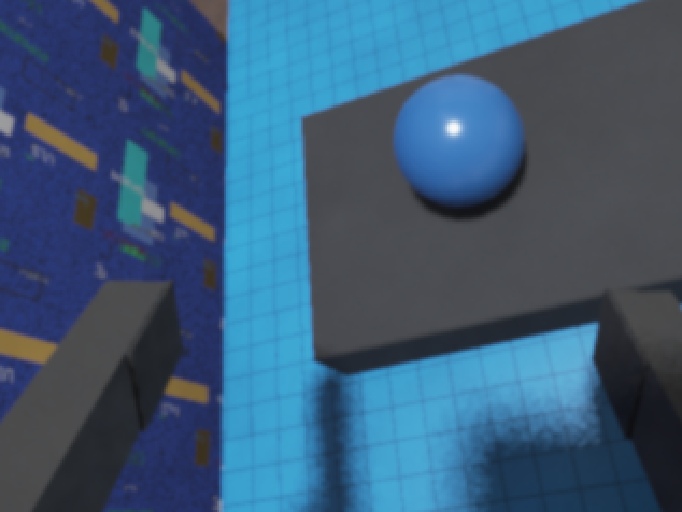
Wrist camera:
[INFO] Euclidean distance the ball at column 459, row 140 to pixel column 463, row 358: 8.1 cm
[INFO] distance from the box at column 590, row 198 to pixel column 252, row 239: 14.3 cm
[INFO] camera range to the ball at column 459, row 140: 17.3 cm
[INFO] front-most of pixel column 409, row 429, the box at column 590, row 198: The box at column 590, row 198
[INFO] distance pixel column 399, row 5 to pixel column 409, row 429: 18.7 cm
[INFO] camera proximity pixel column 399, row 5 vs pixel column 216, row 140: Pixel column 399, row 5
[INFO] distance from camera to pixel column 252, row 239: 27.7 cm
